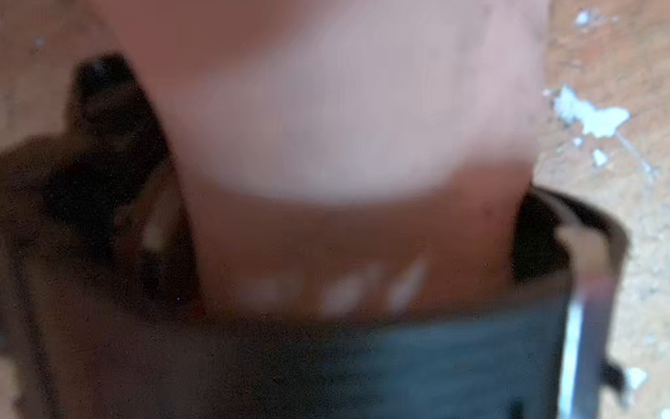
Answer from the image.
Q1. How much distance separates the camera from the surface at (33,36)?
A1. I'd estimate 3.7 in.

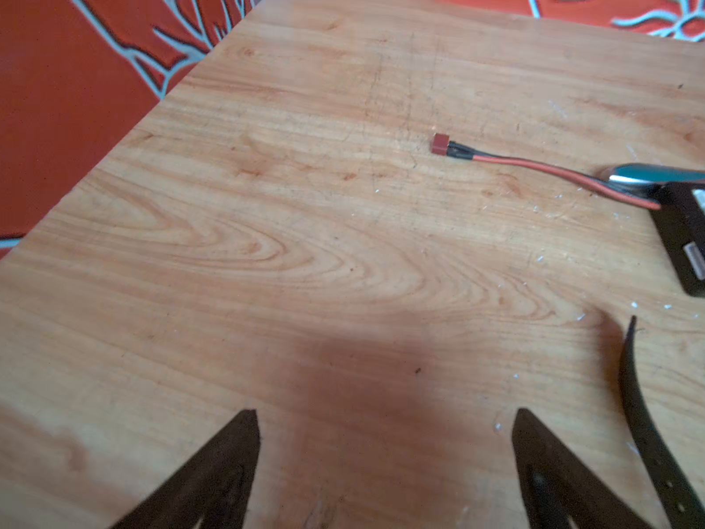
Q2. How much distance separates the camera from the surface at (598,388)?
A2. I'd estimate 5.3 in.

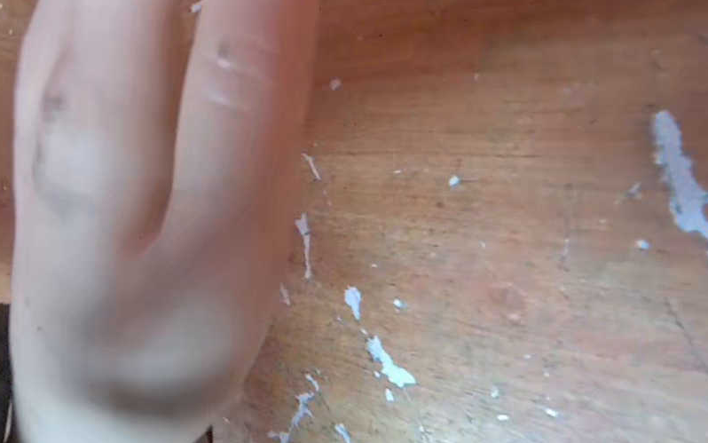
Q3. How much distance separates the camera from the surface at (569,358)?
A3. I'd estimate 7.0 in.

